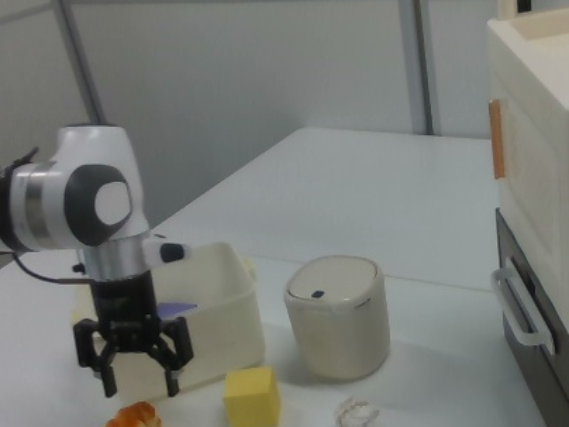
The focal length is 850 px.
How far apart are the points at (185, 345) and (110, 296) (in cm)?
11.4
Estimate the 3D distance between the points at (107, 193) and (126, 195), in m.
0.039
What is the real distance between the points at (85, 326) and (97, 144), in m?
0.249
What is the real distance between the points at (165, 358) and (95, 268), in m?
0.144
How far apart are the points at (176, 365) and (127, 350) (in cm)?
6.6
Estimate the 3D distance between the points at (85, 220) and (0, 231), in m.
0.095
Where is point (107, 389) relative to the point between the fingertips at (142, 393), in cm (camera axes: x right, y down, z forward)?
-4.4, -0.6, -0.7
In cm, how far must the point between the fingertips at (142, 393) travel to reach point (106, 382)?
4.8
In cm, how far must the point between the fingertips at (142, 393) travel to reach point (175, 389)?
5.1
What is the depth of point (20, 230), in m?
0.919
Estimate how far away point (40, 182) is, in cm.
90.8
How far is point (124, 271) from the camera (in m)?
1.027
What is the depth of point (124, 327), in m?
1.082
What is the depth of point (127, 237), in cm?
101.9
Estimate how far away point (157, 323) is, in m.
1.083
